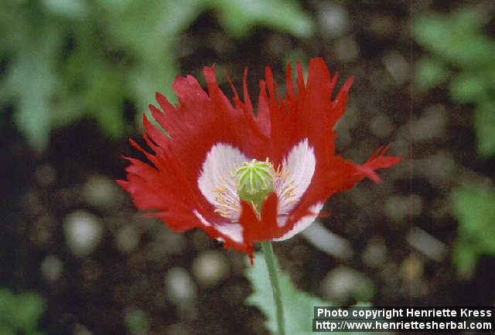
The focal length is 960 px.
- What's the white stone at (82,232)'s width in cm?
- The white stone at (82,232): about 2.2 centimeters.
- So how long's the poppy flower in cm?
- close to 8.8 centimeters
